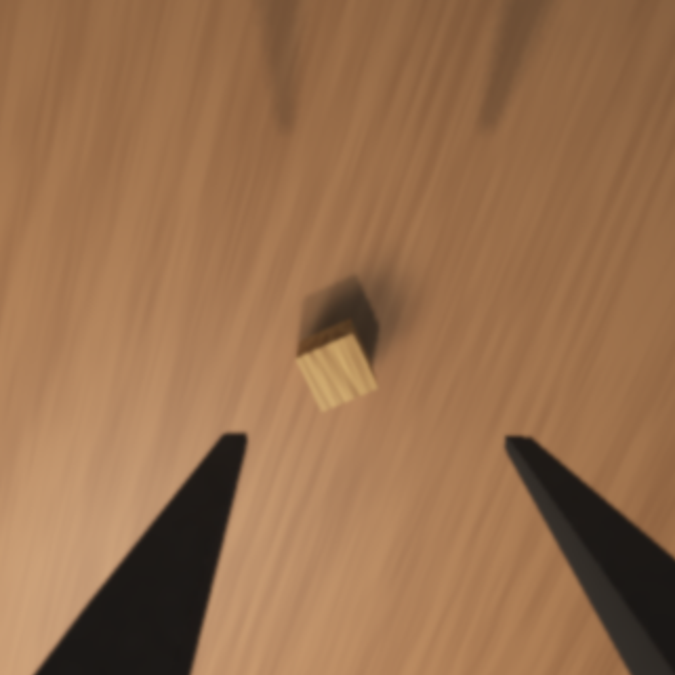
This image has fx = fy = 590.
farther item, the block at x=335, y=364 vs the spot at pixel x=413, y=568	the spot at pixel x=413, y=568
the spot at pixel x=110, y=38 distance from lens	0.204 m
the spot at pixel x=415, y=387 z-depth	0.243 m
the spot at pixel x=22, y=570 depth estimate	0.264 m
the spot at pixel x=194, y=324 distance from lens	0.234 m
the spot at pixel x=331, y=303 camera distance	0.233 m
